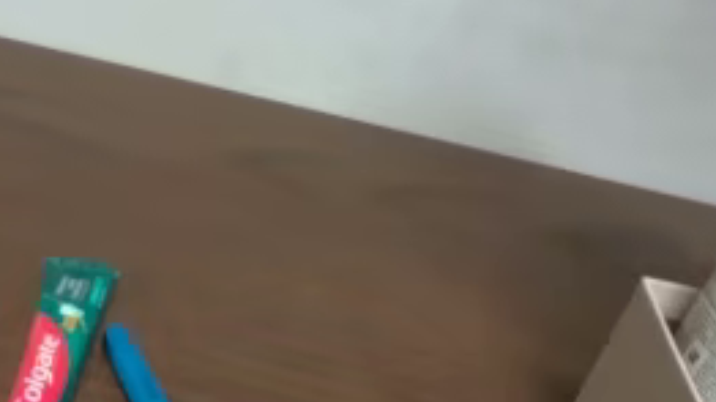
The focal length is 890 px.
<question>If you stretched a string from point (517,157) straight to point (252,378), how long would it be (millimetres)?</question>
<answer>328</answer>
<question>I wonder if point (252,378) is further away from the camera than point (296,25). Yes or no?</question>
<answer>No.</answer>
<question>From the camera, how far is point (509,231) (millimetres)?</question>
<answer>543</answer>
<question>i need the depth for point (517,157)
I need it in millimetres.</question>
<answer>640</answer>
<question>What depth does the camera see point (523,283) at (millimetres)?</question>
<answer>497</answer>
<question>Please compute the straight-line distance between point (296,25) and point (217,244). I need it in millimetres.</question>
<answer>205</answer>
<question>What's the camera depth reading for point (217,244) (millimetres)?</question>
<answer>447</answer>
<question>Estimate the distance from the camera to point (400,302). I need it in millimetres.</question>
<answer>448</answer>
